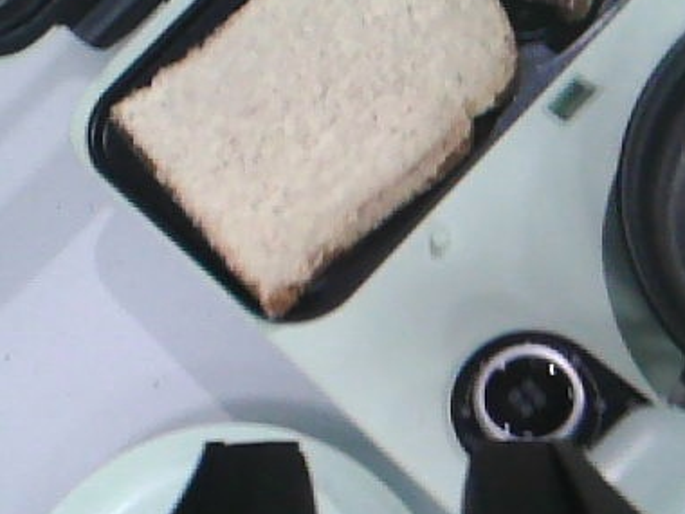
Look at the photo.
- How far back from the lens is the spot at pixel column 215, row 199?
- 12.7 inches
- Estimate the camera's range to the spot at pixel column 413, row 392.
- 11.5 inches
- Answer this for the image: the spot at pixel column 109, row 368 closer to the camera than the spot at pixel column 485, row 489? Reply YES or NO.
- NO
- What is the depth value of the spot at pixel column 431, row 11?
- 12.8 inches
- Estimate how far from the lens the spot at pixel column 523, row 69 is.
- 12.6 inches
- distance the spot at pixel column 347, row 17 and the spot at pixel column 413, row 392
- 5.6 inches
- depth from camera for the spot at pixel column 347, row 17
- 13.2 inches
